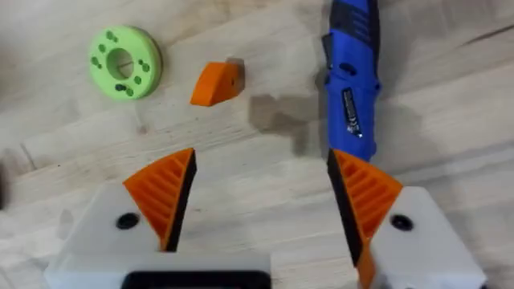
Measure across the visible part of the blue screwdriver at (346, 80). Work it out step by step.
Physical size ≈ 5.0 cm
Edge pixels: (326, 81), (378, 80)
Size in pixels = √((378 − 326)² + (81 − 80)²) = 52 px
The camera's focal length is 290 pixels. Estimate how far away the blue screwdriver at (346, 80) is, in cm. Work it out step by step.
Depth = focal length × physical size / size in pixels = 290 × 5.0 / 52 = 27.9 cm
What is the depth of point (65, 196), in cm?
44.7
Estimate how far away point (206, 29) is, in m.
0.344
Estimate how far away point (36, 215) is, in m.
0.470
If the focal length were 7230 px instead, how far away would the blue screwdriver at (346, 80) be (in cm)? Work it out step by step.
Depth = focal length × physical size / size in pixels = 7230 × 5.0 / 52 = 695.2 cm
